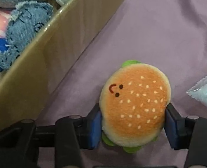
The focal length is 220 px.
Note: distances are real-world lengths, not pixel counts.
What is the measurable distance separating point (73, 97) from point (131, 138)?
2.96 inches

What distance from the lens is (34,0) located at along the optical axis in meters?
0.173

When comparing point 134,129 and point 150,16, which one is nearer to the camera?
point 134,129

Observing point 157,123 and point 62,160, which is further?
point 157,123

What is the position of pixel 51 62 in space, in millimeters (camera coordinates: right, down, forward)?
(-31, -12, 126)

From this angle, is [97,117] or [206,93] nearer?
[97,117]

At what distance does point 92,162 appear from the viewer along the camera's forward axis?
170mm

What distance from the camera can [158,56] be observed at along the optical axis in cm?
20.6

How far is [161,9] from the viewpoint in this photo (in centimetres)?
22.4

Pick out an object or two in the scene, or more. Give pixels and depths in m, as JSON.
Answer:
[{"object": "open cardboard box", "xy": [90, 1], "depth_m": 0.124}, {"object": "orange burger plush", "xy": [135, 104], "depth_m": 0.124}]

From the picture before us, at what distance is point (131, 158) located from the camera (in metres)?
0.174

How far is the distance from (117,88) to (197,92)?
77 mm

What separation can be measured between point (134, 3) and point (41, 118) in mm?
150

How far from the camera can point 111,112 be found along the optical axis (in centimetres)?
12.7

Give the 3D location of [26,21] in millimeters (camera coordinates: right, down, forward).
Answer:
(-60, -45, 154)

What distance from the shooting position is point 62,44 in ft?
0.414

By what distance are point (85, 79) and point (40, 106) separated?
54 mm

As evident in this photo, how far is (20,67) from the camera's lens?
0.312 ft
